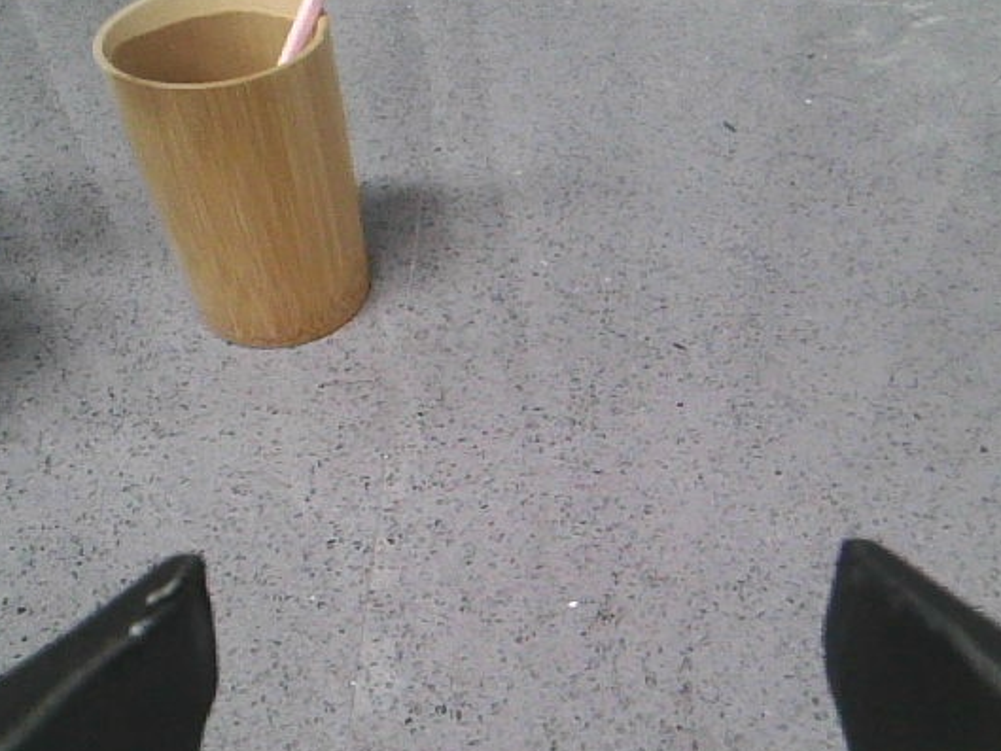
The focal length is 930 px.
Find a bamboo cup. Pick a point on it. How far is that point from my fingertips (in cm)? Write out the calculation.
Where the fingertips would meet: at (541, 617), depth ≈ 11.7 cm
Bamboo cup: at (235, 133), depth ≈ 32.6 cm
Forward = object depth - fingertip depth = 32.6 - 11.7 = 20.9 cm
Right of the fingertips ≈ -10.1 cm
Down from the fingertips ≈ -11.2 cm
Distance = √(forward² + right² + down²) = √(20.9² + (-10.1)² + (-11.2)²) = 25.8 cm
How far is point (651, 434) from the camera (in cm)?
37.2
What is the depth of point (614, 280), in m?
0.434
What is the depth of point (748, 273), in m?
0.437
